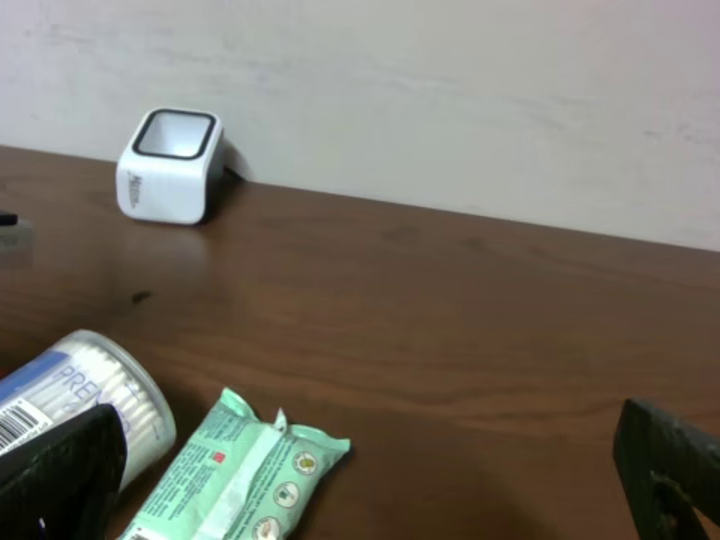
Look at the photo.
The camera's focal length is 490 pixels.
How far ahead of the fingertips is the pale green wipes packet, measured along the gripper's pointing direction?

10.1 cm

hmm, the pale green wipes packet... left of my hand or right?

left

